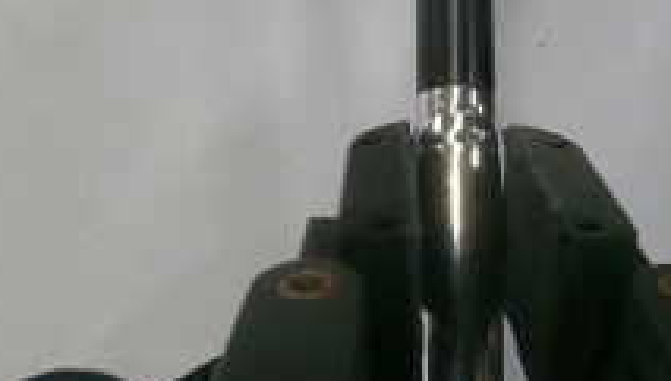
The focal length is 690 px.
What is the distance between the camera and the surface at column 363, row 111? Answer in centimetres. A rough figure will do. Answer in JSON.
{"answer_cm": 16}

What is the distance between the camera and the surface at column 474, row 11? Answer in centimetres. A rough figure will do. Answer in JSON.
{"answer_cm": 10}

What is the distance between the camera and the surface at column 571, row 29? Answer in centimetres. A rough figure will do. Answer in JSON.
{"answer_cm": 16}

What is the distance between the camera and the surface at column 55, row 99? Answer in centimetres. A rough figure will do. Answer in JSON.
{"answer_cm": 16}

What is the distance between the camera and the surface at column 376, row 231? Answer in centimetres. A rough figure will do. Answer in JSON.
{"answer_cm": 8}

